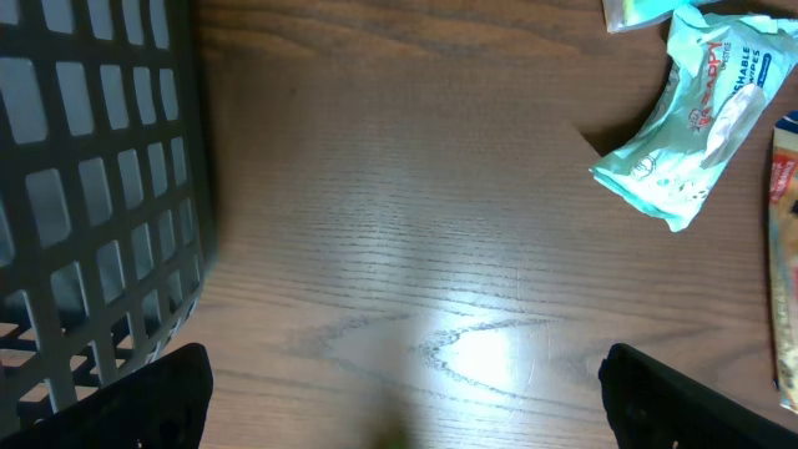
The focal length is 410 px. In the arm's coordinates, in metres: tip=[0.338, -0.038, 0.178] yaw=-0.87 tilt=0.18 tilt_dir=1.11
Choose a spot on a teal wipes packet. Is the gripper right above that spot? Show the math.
Teal wipes packet: pixel (732, 51)
Where the gripper would land: (421, 194)
Offset right in the picture: about 0.152 m
Offset up in the picture: about 0.086 m
Picture right, in the arm's axes = (cos(yaw), sin(yaw)) = (cos(-0.87), sin(-0.87)) = (0.645, -0.764)
Picture up, in the arm's axes = (-sin(yaw), cos(yaw)) = (0.764, 0.645)
Move = offset right * picture right + offset up * picture up = 0.152 * (0.645, -0.764) + 0.086 * (0.764, 0.645) = (0.164, -0.061) m
Goal = tip + move = (0.338, -0.038) + (0.164, -0.061) = (0.502, -0.099) m
Distance to move = sqrt(0.164^2 + (-0.061)^2) = 0.175 m
Lined up (within 0.02 m)? 0.175 >= 0.02, so no
